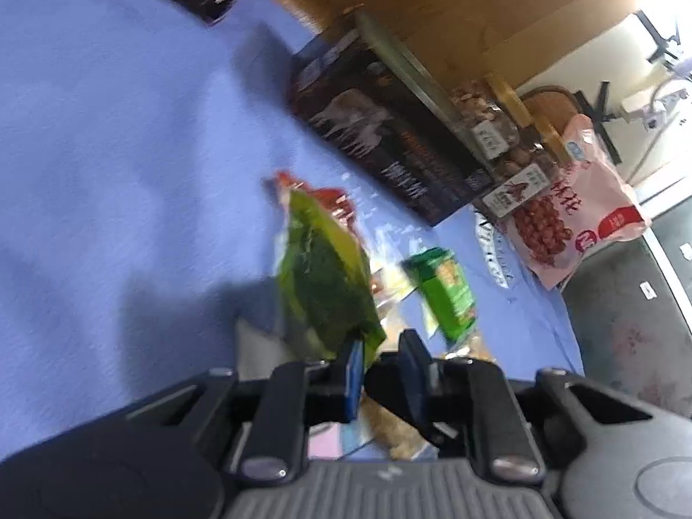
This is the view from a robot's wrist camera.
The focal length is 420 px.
Query: In the photo, is the green packet at (434, 271) right or left of the pink snack bag at (589, 207)?
Result: Left
Query: Thinking about the pink snack bag at (589, 207), would the green packet at (434, 271) need to go farther away from the camera or closer to the camera to end up in the same spot?
Result: Farther
